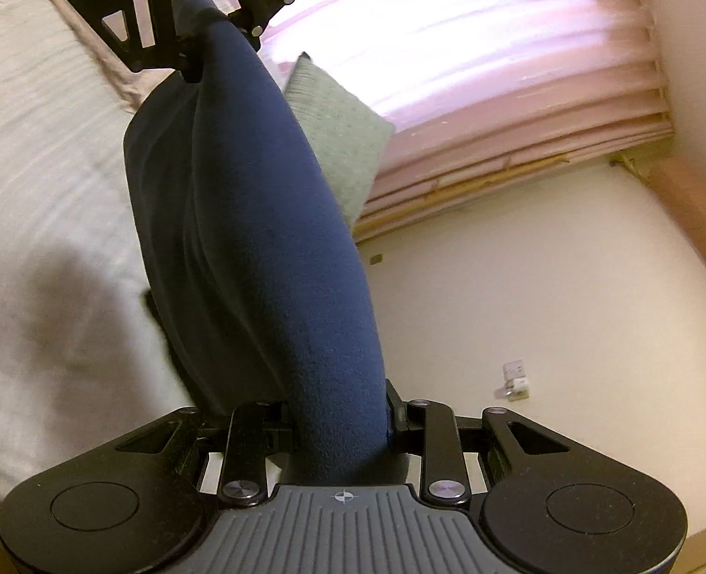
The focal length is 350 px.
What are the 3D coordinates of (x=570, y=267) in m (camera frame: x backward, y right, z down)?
(-1.444, 1.023, -0.105)

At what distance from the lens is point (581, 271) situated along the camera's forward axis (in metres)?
1.396

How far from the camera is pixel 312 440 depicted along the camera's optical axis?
0.094 metres

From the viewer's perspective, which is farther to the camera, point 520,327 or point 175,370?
point 520,327

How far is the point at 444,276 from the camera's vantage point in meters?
1.862

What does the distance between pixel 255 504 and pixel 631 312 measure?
1.630 metres

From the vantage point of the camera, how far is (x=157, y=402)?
42.4cm

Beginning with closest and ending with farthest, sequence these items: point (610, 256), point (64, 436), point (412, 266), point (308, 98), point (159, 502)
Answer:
point (159, 502), point (64, 436), point (308, 98), point (610, 256), point (412, 266)

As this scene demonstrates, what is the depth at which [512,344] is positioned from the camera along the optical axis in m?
1.420

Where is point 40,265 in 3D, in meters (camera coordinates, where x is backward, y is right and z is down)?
(-0.310, -0.385, -0.033)

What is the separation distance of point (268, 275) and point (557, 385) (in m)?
1.437

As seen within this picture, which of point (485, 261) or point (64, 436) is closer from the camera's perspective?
point (64, 436)

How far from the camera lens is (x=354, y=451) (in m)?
0.094

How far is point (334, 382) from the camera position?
0.319 feet

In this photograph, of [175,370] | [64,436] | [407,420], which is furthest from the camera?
[175,370]

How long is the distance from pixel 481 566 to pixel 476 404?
4.764ft

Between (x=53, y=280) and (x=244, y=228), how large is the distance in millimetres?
408

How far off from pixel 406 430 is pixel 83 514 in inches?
3.33

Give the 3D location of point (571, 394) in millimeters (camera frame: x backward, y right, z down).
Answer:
(-1145, 855, 405)

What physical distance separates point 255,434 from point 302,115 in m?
0.861

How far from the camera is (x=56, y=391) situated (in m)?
0.288

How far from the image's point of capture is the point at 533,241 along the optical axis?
1.643 m
